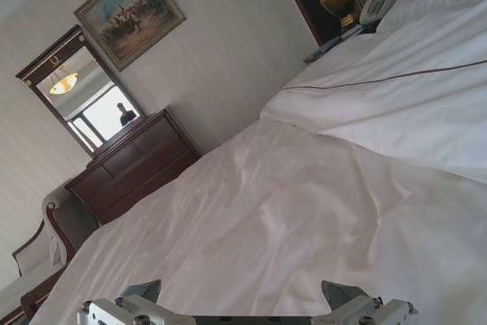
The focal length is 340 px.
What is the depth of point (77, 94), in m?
3.210
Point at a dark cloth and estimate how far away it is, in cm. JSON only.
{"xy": [129, 115], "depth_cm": 333.3}
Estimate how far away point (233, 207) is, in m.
0.852
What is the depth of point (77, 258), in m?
1.423
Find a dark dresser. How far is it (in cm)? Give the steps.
Position in the image: (156, 151)
Endpoints: (85, 204), (183, 131)
Apparent size = √((183 − 85)² + (204 − 131)²) = 122 px
Physical size ≈ 112.7 cm
Depth = focal length × physical size / apparent size = 340 × 112.7 / 122 = 314.1 cm
